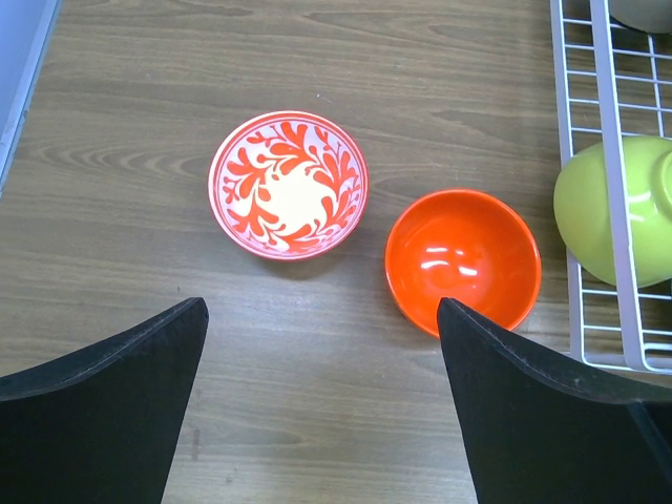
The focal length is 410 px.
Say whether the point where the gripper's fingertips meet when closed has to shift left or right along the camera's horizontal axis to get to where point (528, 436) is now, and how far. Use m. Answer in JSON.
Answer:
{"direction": "right", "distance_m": 0.044}

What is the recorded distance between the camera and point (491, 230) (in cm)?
31.2

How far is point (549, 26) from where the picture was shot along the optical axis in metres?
0.406

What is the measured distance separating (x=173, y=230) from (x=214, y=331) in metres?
0.091

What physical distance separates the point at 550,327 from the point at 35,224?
43.6 centimetres

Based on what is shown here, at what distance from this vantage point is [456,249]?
0.321m

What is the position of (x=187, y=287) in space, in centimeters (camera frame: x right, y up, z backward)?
(-12.2, -2.4, -33.2)

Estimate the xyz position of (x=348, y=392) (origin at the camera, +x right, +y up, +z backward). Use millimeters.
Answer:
(7, -105, -319)

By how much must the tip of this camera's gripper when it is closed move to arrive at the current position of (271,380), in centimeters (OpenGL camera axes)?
(-4.6, -7.7, -17.0)

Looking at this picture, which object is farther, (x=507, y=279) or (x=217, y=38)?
(x=217, y=38)

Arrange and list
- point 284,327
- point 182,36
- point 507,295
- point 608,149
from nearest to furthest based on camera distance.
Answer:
point 608,149
point 507,295
point 284,327
point 182,36

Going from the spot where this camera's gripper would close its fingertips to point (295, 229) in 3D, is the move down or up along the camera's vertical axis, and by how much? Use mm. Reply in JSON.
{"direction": "up", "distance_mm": 41}

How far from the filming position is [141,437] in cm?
10.1

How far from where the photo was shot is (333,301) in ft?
1.098

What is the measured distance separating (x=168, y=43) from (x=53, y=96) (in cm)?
11.3

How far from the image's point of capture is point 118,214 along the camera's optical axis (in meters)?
0.343

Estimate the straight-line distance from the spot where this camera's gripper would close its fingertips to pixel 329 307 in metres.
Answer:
0.186

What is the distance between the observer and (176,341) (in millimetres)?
124

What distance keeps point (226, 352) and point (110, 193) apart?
168 mm

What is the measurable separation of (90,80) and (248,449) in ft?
1.146

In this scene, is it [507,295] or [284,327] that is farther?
[284,327]

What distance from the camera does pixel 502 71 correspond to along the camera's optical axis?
39.1 centimetres

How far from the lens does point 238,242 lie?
0.931 feet

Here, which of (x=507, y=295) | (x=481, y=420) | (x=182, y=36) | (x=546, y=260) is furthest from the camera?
(x=182, y=36)

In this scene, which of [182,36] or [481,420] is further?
[182,36]

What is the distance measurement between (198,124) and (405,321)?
24.9 cm

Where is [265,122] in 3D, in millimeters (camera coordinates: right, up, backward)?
(-55, 101, -309)
